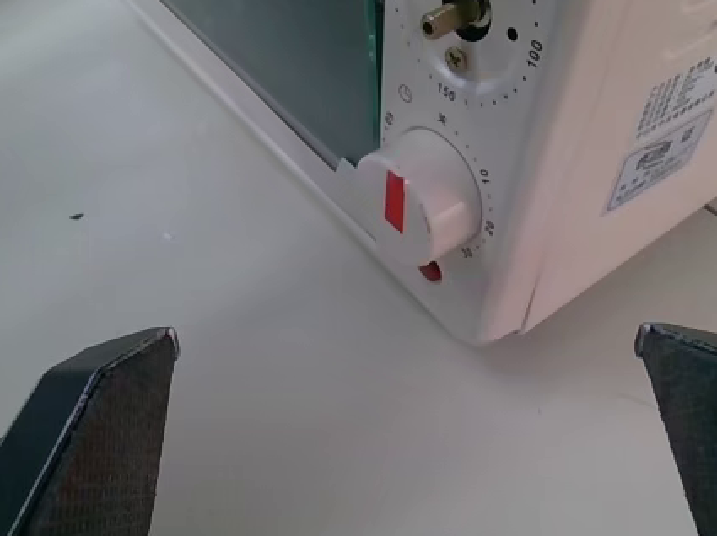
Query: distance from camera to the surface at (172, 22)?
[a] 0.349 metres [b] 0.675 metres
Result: [a] 0.349 metres
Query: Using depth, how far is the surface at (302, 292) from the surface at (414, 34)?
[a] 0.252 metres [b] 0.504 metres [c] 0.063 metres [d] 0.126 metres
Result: [d] 0.126 metres
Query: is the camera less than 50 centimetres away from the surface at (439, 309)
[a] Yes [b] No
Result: [a] Yes
